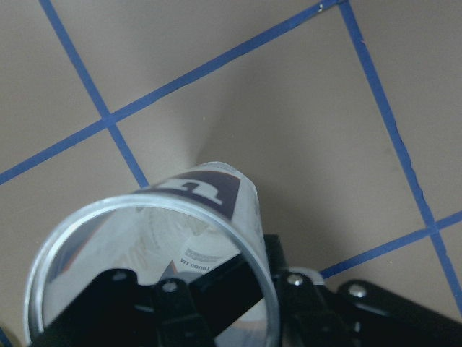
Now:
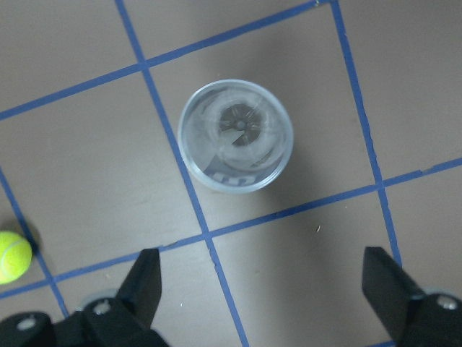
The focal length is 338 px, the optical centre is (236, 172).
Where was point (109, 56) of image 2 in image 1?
[64, 116]
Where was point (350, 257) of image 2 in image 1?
hidden
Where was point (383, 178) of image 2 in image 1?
[436, 219]
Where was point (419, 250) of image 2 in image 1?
out of view
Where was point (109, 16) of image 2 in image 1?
[56, 67]
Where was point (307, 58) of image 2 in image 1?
[314, 82]
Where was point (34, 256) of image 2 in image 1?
out of view
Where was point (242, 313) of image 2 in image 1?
out of view
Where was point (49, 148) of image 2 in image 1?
[13, 235]
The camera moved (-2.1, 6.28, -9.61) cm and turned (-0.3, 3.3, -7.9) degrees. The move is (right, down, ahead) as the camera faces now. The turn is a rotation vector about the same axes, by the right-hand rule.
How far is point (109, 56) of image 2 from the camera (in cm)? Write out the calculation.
Same point in image 1: (64, 116)
Lens distortion: small
Corrected for the turn = (64, 116) rotated by (0.3, -3.3, 7.9) degrees = (48, 87)
Parallax in x = 48 - 109 = -61 px
Pixels from centre = 48 - 236 = -188 px
Depth = (focal length · move right - pixels from centre · move ahead) / parallax = (338 · (-2.1) - (-188) · (-9.61)) / (-61) = (-709.8 - 1806.68) / (-61) = -2516.48 / (-61) = 41.3 cm
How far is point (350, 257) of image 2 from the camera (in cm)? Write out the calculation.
Same point in image 1: hidden, so can't triangulate
Depth by eye ≈ 46.9 cm
